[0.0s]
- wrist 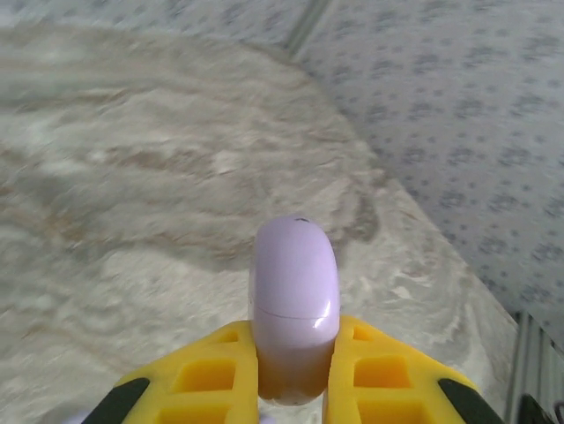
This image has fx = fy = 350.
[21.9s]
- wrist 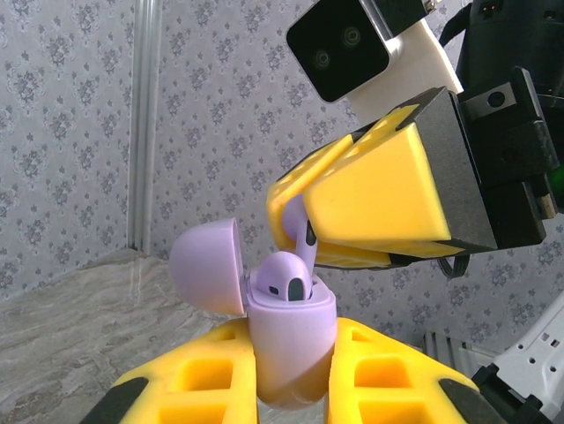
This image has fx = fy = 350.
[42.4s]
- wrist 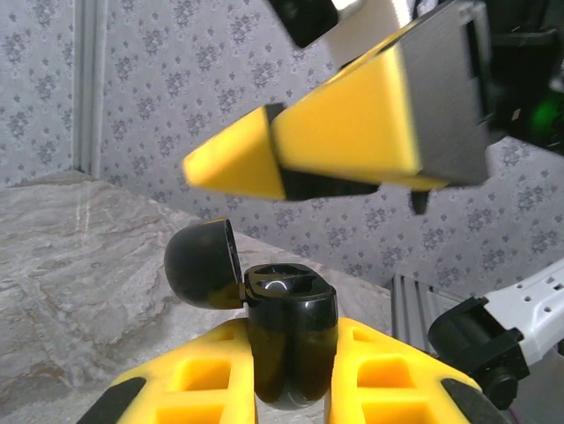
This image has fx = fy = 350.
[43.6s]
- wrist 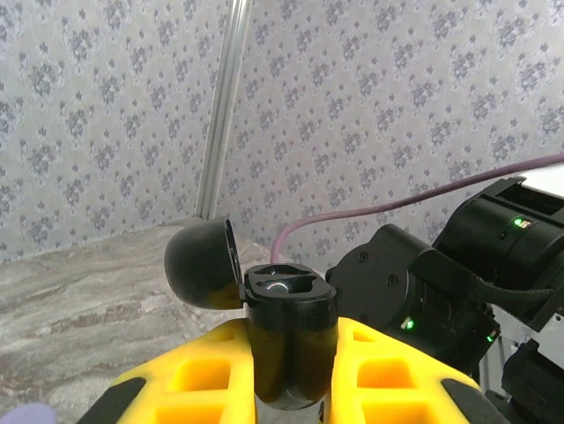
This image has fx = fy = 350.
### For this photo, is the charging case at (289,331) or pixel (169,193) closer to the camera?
Of the charging case at (289,331) and pixel (169,193), the shallower in depth is the charging case at (289,331).

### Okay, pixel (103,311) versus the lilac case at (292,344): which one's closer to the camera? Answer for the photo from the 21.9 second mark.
Measured from the camera, the closer of pixel (103,311) and the lilac case at (292,344) is the lilac case at (292,344).

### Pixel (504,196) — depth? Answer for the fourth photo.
Relative to the camera, pixel (504,196) sits at a depth of 26 centimetres.

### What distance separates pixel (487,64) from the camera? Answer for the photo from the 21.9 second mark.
The estimated depth of pixel (487,64) from the camera is 19 centimetres.

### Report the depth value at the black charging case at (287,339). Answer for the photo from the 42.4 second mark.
Measured from the camera, the black charging case at (287,339) is 7 centimetres away.

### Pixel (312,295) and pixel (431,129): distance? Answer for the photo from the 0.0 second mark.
The vector from pixel (312,295) to pixel (431,129) has a length of 68 centimetres.

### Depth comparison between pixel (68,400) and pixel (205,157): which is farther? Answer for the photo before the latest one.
Between pixel (68,400) and pixel (205,157), the more distant from the lens is pixel (68,400).

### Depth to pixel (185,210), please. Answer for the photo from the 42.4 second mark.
Pixel (185,210) sits 78 centimetres from the camera.

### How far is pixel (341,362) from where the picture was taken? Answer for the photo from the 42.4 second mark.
From the lens, pixel (341,362) is about 7 centimetres away.

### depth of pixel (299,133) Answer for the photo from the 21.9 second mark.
Looking through the camera, pixel (299,133) is about 72 centimetres away.

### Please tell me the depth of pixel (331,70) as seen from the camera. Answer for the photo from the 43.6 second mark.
The camera sees pixel (331,70) at a depth of 78 centimetres.

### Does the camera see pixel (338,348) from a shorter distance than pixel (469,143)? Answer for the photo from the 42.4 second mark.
Yep.

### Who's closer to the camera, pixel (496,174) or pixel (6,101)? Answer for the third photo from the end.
Between pixel (6,101) and pixel (496,174), the nearer to the camera turns out to be pixel (496,174).

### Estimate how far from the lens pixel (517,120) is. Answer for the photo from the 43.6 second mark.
Pixel (517,120) is at a depth of 63 centimetres.

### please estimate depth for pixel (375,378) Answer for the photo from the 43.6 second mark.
Pixel (375,378) has a depth from the camera of 7 centimetres.

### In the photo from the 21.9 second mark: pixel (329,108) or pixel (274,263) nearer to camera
In the comparison between pixel (329,108) and pixel (274,263), the closer to the camera is pixel (274,263).

